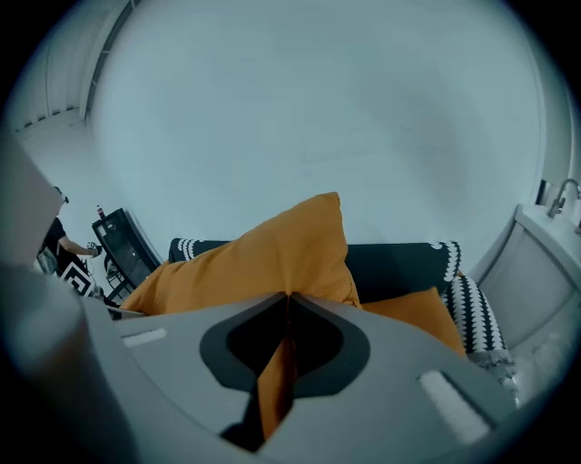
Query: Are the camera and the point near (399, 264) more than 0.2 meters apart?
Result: yes
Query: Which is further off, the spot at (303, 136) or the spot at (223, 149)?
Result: the spot at (223, 149)
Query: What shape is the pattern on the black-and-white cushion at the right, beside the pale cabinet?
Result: Zigzag
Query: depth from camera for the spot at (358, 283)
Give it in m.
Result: 0.419 meters
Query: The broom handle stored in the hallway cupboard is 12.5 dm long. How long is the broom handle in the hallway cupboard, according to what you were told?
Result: 12.5 dm
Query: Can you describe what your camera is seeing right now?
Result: Past the grey and black gripper in the foreground, I see orange and black-and-white patterned cushions against a large pale wall, with a person at the far left and a sink tap at the far right.
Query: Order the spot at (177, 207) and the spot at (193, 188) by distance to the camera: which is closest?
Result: the spot at (193, 188)
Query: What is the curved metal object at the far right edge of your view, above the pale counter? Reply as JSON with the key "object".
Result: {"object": "tap"}
